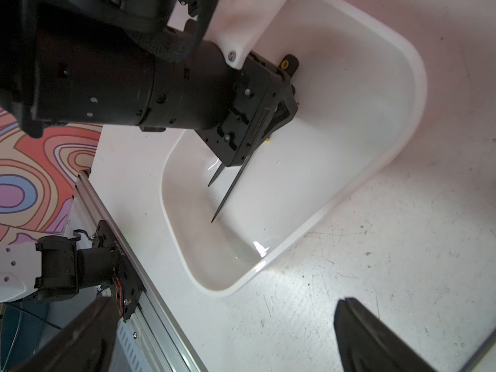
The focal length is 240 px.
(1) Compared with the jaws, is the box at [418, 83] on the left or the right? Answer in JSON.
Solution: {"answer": "right"}
